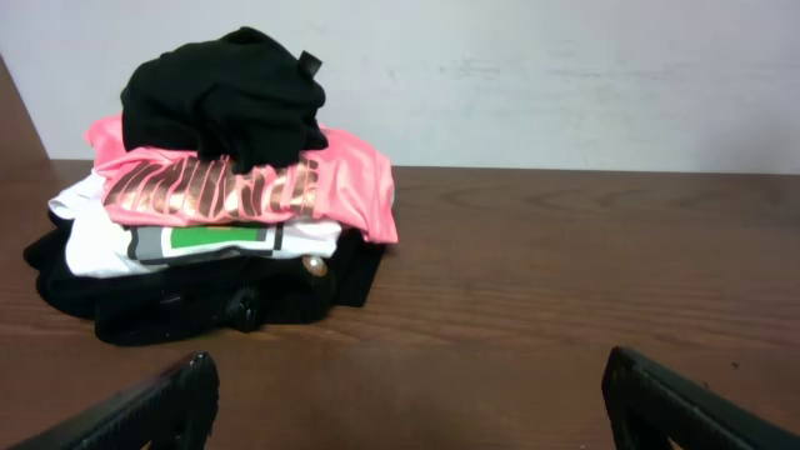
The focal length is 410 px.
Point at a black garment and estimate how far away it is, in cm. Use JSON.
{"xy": [223, 99], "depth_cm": 29.3}
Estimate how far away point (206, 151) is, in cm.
32.3
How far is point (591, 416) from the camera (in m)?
0.27
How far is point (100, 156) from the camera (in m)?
0.35
